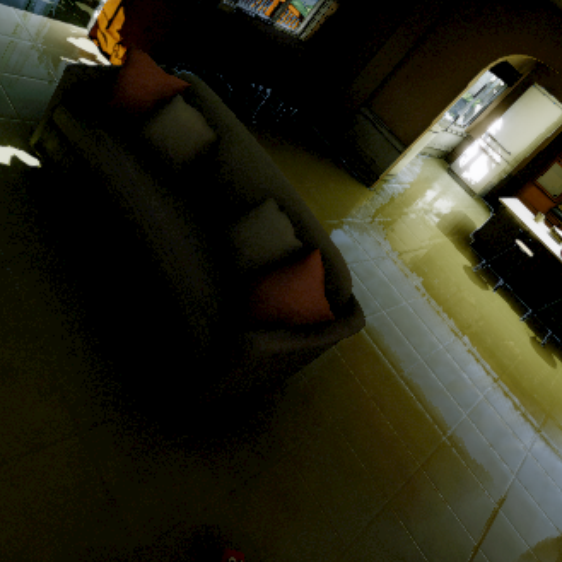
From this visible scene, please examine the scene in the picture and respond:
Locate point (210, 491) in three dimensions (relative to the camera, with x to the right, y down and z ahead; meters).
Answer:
(-0.31, 0.89, 2.63)

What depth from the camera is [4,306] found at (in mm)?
2494

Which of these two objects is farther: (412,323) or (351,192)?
(351,192)

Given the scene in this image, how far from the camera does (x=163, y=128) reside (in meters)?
3.03

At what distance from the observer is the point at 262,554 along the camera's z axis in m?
2.61

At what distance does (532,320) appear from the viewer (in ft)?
24.1

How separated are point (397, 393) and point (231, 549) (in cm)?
201

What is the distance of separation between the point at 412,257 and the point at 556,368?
218 cm

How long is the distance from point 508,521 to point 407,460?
882 millimetres

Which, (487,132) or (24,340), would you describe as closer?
(24,340)

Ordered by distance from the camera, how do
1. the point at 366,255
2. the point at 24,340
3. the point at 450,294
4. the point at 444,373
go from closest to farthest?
the point at 24,340 < the point at 444,373 < the point at 366,255 < the point at 450,294

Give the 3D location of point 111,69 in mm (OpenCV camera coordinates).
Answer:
(-1003, -1263, 3042)

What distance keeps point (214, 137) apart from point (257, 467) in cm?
175

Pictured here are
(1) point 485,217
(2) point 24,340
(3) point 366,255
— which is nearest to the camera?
(2) point 24,340

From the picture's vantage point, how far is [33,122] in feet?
11.2

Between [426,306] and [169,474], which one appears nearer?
[169,474]

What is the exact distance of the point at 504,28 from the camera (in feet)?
18.4

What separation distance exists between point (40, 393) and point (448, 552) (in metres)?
2.41

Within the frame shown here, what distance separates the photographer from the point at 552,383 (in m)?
6.25

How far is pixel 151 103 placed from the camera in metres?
3.06

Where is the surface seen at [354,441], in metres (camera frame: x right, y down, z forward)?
(0.43, 0.90, 3.48)

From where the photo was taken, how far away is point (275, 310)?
8.51 ft

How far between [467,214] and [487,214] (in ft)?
3.99
